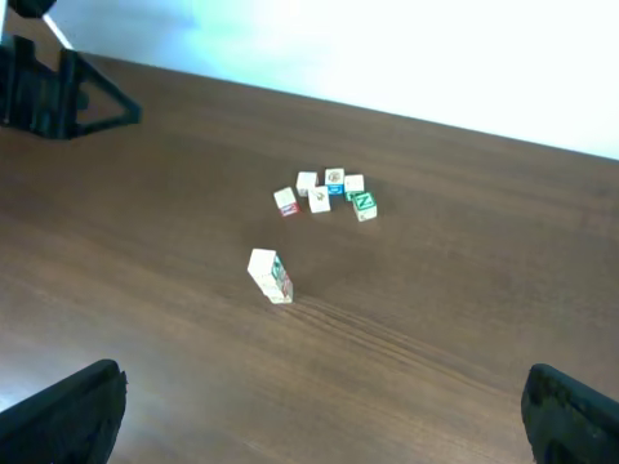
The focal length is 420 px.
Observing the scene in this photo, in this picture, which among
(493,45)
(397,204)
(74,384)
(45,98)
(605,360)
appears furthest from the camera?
(397,204)

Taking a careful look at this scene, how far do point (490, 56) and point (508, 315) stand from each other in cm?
36.9

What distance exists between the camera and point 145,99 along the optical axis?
2.917ft

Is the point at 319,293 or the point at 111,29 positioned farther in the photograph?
the point at 111,29

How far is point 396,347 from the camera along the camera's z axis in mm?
562

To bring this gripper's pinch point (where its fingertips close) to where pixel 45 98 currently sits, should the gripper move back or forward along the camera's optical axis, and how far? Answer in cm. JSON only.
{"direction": "forward", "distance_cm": 22.8}

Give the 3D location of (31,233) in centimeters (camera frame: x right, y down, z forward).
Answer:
(-49.5, 0.3, 75.5)

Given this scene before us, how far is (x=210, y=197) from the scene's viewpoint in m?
0.734

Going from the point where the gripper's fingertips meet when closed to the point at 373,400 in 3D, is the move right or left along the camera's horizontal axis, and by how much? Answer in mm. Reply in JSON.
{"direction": "right", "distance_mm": 80}

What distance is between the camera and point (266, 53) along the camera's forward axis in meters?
0.767

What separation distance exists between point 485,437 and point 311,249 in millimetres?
343

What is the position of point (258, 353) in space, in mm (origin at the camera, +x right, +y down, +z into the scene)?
(-70, 170, 587)

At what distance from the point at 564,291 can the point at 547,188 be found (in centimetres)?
17.2

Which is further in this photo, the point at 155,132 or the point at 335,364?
the point at 155,132

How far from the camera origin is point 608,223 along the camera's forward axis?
0.601m

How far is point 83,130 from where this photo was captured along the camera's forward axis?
335 millimetres

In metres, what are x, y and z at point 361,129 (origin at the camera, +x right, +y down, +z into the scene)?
(0.096, -0.187, 0.760)

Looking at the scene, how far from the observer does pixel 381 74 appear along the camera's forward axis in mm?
701

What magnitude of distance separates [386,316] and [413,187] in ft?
0.734

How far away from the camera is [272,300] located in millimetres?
619

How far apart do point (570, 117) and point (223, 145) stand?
0.586 m

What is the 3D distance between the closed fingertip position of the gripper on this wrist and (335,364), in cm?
49.1

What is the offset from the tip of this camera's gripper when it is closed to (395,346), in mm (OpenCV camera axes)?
(114, 120, 468)

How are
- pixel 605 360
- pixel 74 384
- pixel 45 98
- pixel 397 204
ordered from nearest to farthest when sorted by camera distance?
1. pixel 74 384
2. pixel 45 98
3. pixel 605 360
4. pixel 397 204

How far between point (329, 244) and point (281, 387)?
0.727 ft

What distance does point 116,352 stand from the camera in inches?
24.39
